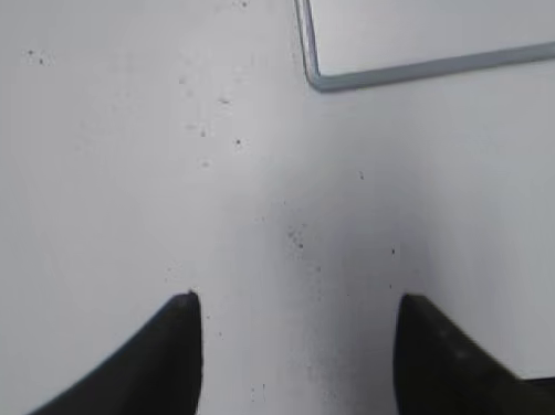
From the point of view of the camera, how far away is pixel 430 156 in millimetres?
314

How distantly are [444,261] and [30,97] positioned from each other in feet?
0.860

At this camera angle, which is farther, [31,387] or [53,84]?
[31,387]

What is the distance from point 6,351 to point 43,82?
0.544 ft

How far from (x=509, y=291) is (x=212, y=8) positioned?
0.787ft

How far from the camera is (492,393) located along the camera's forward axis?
80 mm

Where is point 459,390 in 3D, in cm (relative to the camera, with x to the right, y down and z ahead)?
(2.7, 2.7, 8.2)

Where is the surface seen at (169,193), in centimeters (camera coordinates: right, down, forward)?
(-6.4, -0.8, 32.5)

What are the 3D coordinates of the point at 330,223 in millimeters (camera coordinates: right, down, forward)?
(31, 10, 322)

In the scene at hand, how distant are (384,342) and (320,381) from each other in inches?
1.80

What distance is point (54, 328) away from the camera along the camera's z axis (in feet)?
1.112

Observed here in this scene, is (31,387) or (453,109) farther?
(31,387)

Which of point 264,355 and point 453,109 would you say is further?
point 264,355

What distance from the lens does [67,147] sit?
32.4cm

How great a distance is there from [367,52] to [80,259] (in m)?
0.209

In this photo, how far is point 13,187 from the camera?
0.329m

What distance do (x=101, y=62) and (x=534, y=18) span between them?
245 mm

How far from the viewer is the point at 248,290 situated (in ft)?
1.083

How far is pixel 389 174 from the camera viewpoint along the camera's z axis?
317mm

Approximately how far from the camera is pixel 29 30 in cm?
31.6

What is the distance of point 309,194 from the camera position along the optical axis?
12.63 inches
